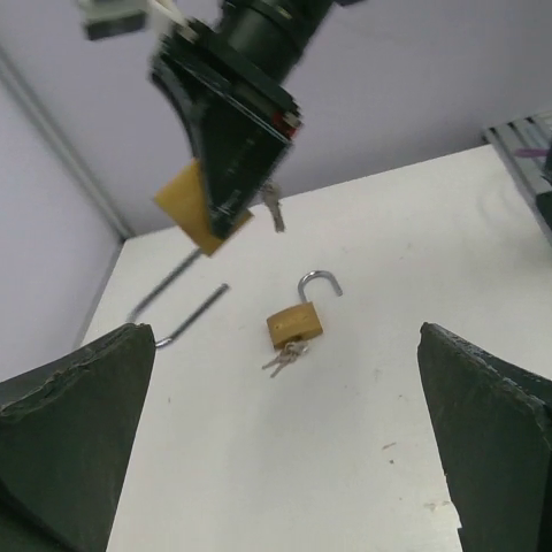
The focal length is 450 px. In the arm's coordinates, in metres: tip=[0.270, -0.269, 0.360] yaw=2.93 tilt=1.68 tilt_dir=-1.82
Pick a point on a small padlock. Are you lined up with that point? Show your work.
Small padlock: pixel (297, 322)
Spot straight below the gripper: below the image
Error right in the image ≈ -0.111 m
Error up in the image ≈ 0.292 m
Image right, in the arm's axes = (cos(yaw), sin(yaw)) = (cos(2.93), sin(2.93)) = (-0.978, 0.210)
Image up, in the arm's axes = (-sin(yaw), cos(yaw)) = (-0.210, -0.978)
Move = error right × image right + error up × image up = -0.111 × (-0.978, 0.210) + 0.292 × (-0.210, -0.978) = (0.047, -0.309) m
Target = tip + move = (0.270, -0.269) + (0.047, -0.309) = (0.317, -0.578) m
Distance to move = √(0.047² + (-0.309)²) = 0.313 m
Lined up (within 0.02 m)? 0.313 ≥ 0.02, so no
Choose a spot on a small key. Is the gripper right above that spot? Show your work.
Small key: pixel (294, 350)
Spot straight below the gripper: below the image
Error right in the image ≈ -0.119 m
Error up in the image ≈ 0.259 m
Image right, in the arm's axes = (cos(yaw), sin(yaw)) = (cos(2.93), sin(2.93)) = (-0.978, 0.210)
Image up, in the arm's axes = (-sin(yaw), cos(yaw)) = (-0.210, -0.978)
Move = error right × image right + error up × image up = -0.119 × (-0.978, 0.210) + 0.259 × (-0.210, -0.978) = (0.062, -0.278) m
Target = tip + move = (0.270, -0.269) + (0.062, -0.278) = (0.332, -0.547) m
Distance to move = √(0.062² + (-0.278)²) = 0.285 m
Lined up (within 0.02 m)? 0.285 ≥ 0.02, so no
